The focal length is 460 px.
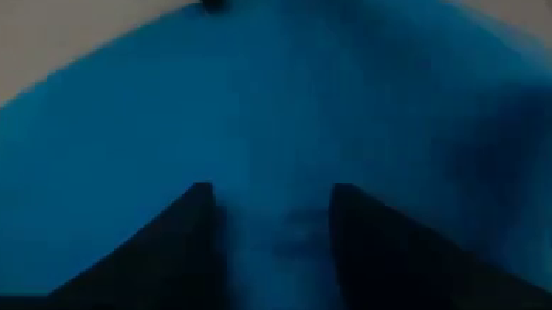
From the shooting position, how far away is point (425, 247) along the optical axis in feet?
0.25

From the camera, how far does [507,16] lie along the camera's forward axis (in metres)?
0.17

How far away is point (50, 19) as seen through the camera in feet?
0.62

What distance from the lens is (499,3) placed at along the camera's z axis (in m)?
0.17

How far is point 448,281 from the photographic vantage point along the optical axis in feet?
0.22

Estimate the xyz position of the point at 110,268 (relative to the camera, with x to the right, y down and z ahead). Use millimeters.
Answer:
(-24, 16, 64)

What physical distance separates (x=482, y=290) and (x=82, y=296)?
0.167 ft

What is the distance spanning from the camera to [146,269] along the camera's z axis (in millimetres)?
64

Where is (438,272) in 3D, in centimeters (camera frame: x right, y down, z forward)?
(2.2, 1.6, 6.8)

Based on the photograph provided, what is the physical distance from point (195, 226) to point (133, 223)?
0.208ft

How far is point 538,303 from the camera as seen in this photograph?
59mm

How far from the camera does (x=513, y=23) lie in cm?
16.4

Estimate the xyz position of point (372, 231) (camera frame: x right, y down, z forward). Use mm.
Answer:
(16, 13, 83)

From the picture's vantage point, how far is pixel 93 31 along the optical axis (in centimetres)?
18.4

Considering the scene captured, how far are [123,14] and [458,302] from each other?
0.17 m
